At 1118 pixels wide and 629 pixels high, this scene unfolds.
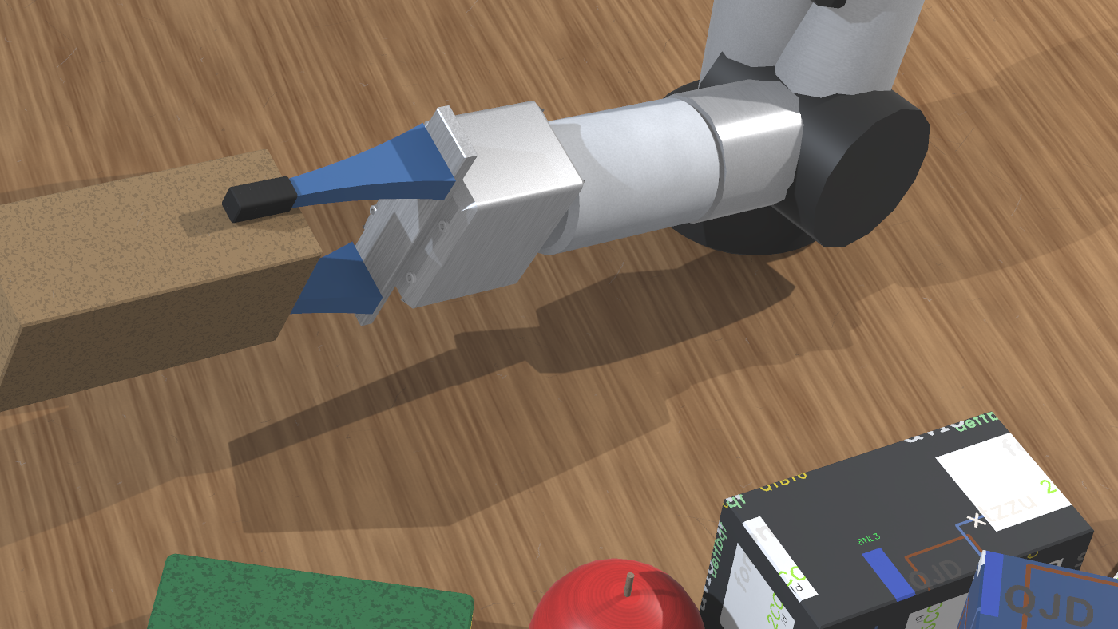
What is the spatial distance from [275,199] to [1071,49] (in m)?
0.511

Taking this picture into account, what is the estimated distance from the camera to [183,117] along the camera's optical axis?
1115 millimetres

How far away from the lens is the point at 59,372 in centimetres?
84.8

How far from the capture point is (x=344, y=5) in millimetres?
1188

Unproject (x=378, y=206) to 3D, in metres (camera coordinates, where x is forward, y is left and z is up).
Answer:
(0.942, 0.068, 0.041)

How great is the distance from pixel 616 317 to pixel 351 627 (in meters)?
0.227

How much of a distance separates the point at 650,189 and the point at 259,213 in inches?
7.02

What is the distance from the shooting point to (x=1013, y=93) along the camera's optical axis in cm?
119.3

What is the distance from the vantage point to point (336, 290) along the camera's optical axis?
945mm

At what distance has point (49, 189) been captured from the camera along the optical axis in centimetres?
107.0

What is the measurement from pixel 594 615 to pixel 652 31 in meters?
0.420

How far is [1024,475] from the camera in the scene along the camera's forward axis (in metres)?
0.896

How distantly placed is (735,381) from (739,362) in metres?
0.011

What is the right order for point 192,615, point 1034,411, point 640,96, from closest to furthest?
point 192,615, point 1034,411, point 640,96

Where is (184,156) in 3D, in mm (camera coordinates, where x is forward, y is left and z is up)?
(1095, 164, 69)

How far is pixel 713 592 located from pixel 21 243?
0.275 m

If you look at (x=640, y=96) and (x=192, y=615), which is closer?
(x=192, y=615)

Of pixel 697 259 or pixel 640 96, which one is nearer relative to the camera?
pixel 697 259

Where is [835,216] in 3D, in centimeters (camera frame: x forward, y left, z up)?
(103.4, -11.5, 4.1)

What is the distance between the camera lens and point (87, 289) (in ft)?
2.705

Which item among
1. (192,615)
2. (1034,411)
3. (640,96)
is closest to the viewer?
(192,615)

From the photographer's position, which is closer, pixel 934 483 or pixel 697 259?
pixel 934 483

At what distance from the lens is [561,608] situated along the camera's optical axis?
0.862 metres
